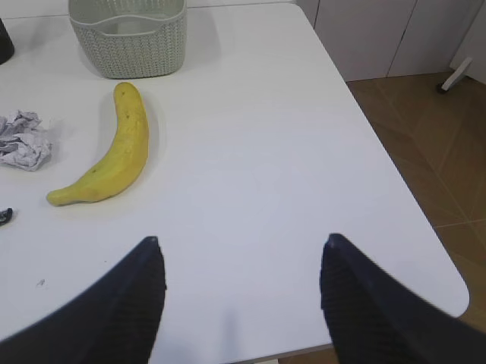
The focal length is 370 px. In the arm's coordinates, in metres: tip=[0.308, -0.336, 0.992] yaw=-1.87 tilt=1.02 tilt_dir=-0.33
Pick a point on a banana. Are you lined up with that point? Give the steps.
Banana: pixel (117, 171)
Spot straight below the gripper: (226, 353)
Gap right in the picture ≈ -0.113 m
Gap up in the picture ≈ 0.170 m
Picture right, in the arm's axes = (cos(yaw), sin(yaw)) = (cos(-1.87), sin(-1.87)) = (-0.295, -0.956)
Picture up, in the arm's axes = (-sin(yaw), cos(yaw)) = (0.956, -0.295)
Move = gap right × picture right + gap up × picture up = -0.113 × (-0.295, -0.956) + 0.170 × (0.956, -0.295) = (0.196, 0.058) m
Target = tip + move = (0.308, -0.336) + (0.196, 0.058) = (0.504, -0.278) m
Distance to move = √(0.196² + 0.058²) = 0.204 m
Lined up (within 0.02 m)? 0.204 ≥ 0.02, so no
